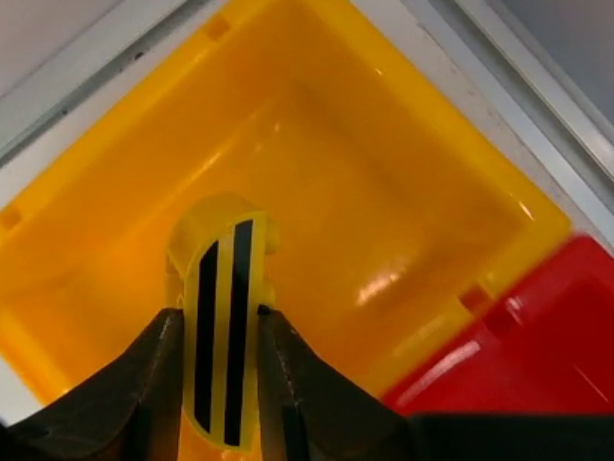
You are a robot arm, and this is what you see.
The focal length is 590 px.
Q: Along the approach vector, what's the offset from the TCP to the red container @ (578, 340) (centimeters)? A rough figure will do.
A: I'd say 2 cm.
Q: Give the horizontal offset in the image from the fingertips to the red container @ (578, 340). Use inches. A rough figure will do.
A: That's 5 in to the right.
